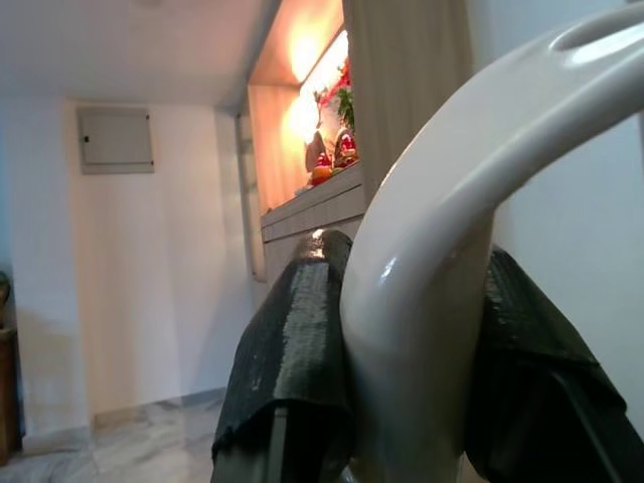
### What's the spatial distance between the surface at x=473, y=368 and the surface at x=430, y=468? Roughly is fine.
about 2 cm

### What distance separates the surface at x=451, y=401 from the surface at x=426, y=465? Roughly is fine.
about 1 cm

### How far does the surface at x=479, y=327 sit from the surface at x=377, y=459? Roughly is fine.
about 3 cm

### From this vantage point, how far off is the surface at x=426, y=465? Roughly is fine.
about 6 cm

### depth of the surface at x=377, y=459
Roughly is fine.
about 6 cm

